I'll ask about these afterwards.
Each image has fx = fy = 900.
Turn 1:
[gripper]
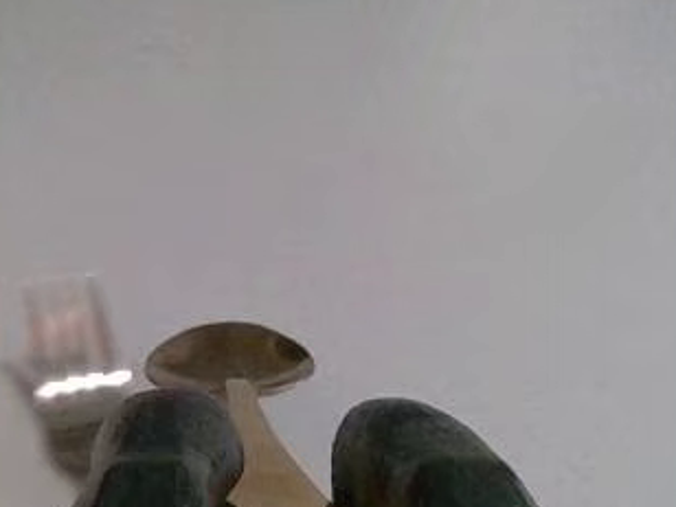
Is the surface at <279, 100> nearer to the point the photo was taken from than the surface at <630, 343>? no
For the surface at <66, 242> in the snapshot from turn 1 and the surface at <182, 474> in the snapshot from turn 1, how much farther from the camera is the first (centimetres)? That's about 21.9 centimeters.
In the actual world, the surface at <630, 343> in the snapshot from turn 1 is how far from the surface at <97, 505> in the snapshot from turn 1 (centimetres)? The distance is about 21.3 centimeters.
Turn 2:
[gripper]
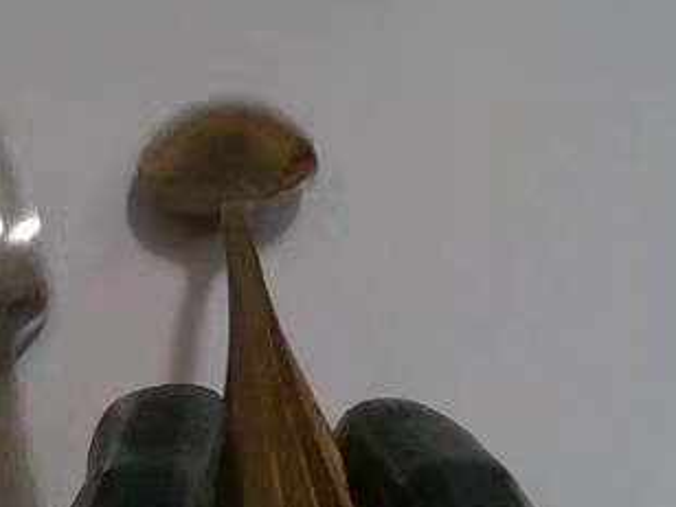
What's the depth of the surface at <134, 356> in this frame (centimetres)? Around 15.3 centimeters.
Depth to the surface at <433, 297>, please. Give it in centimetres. Approximately 16.5 centimeters.
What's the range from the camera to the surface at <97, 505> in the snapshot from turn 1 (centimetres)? The depth is 6.8 centimeters.
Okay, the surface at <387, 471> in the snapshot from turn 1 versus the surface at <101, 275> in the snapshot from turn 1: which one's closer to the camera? I'd say the surface at <387, 471> in the snapshot from turn 1.
